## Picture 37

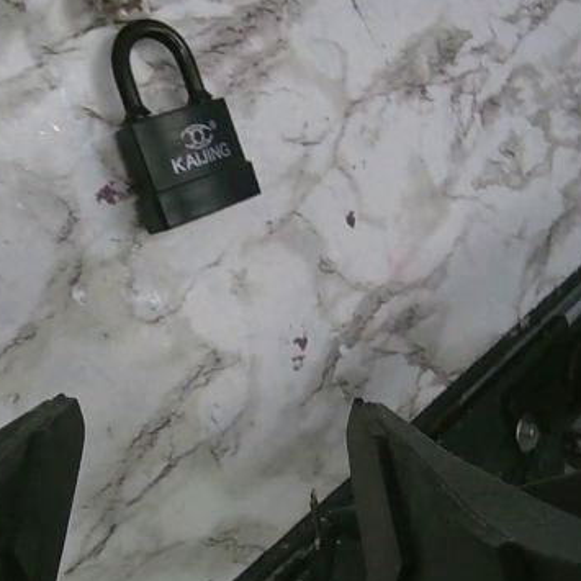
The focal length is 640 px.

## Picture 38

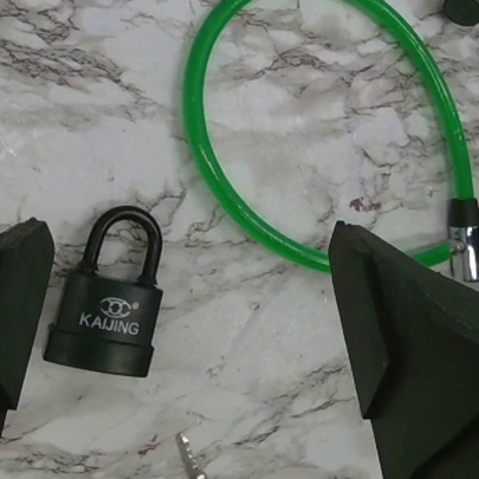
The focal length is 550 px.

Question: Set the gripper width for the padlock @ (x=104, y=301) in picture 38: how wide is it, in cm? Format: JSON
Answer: {"answer_cm": 5.3}

